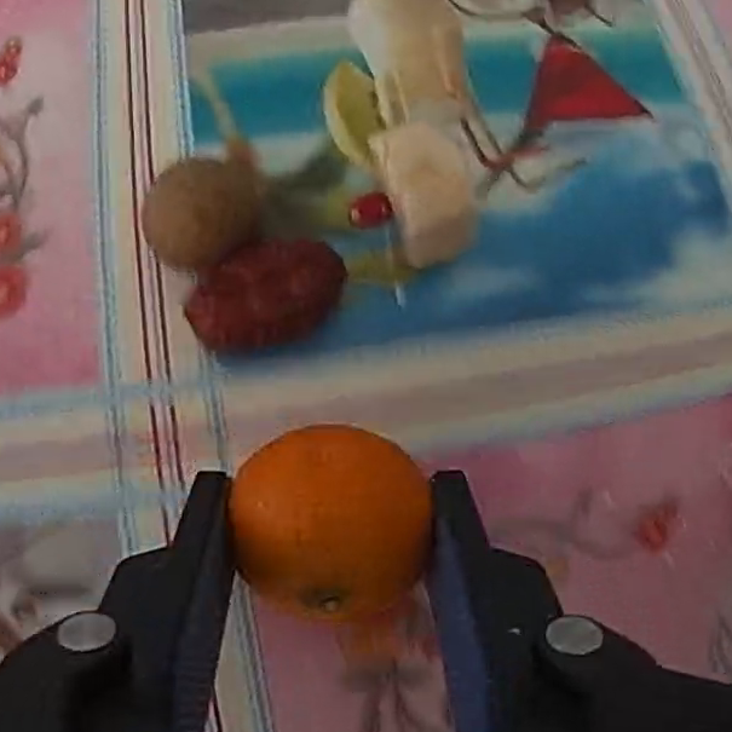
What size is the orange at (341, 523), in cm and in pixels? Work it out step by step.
Actual span ≈ 2.9 cm
Edges: (230, 523), (431, 523)
Span in pixels = 431 - 230 = 201 px
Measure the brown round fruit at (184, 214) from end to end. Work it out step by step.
Actual span ≈ 2.2 cm
Edges: (140, 214), (259, 214)
Span in pixels = 259 - 140 = 119 px
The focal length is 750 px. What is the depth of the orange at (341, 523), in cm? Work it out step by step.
Depth = focal length × actual span / span in pixels = 750 × 2.9 / 201 = 10.8 cm
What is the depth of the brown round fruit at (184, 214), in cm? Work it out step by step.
Depth = focal length × actual span / span in pixels = 750 × 2.2 / 119 = 13.9 cm
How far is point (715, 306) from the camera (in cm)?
14.8
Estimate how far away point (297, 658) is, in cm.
12.1
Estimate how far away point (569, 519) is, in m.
0.131
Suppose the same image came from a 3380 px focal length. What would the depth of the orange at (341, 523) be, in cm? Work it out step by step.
Depth = focal length × actual span / span in pixels = 3380 × 2.9 / 201 = 48.8 cm
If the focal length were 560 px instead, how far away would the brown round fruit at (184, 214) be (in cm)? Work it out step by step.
Depth = focal length × actual span / span in pixels = 560 × 2.2 / 119 = 10.4 cm
